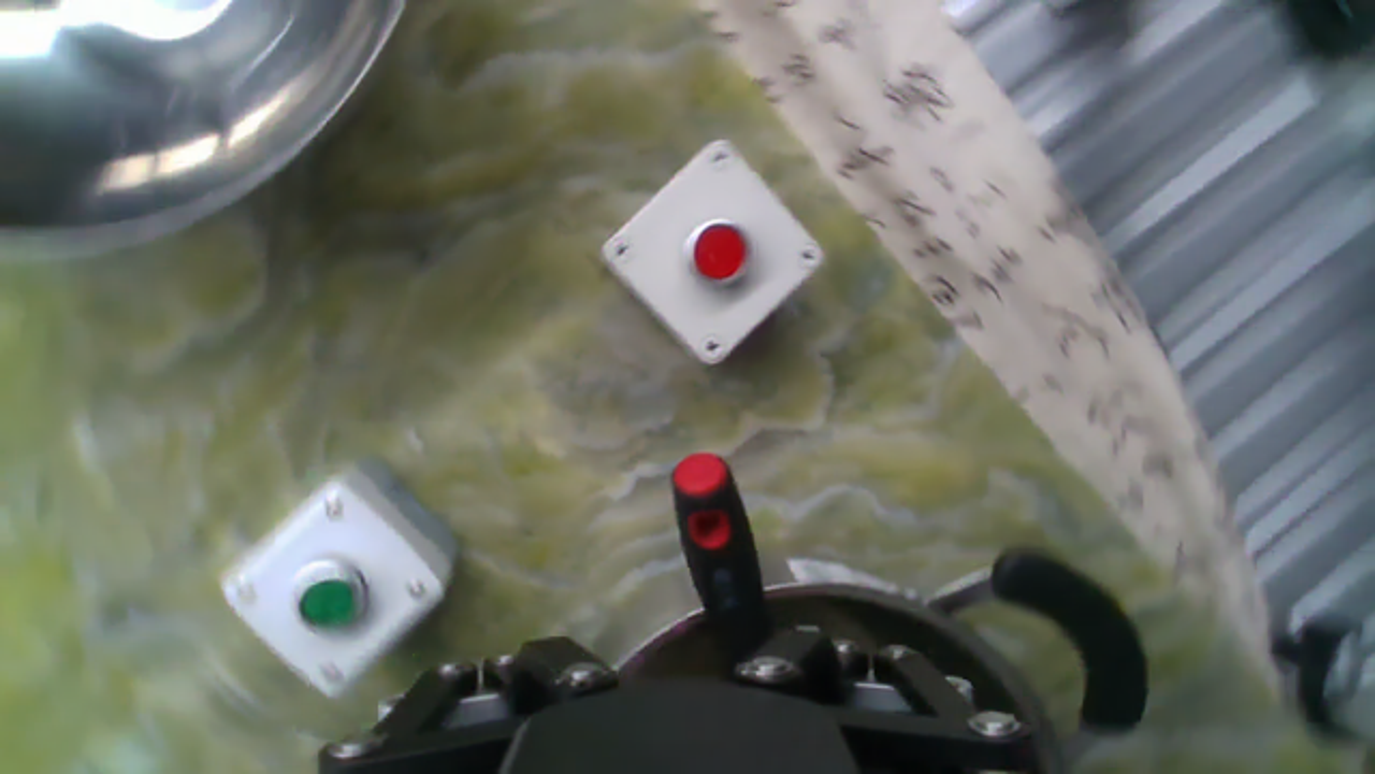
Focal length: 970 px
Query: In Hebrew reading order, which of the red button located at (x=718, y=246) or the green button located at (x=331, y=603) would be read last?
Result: the green button
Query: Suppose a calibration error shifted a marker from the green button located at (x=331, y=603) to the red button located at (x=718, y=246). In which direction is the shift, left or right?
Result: right
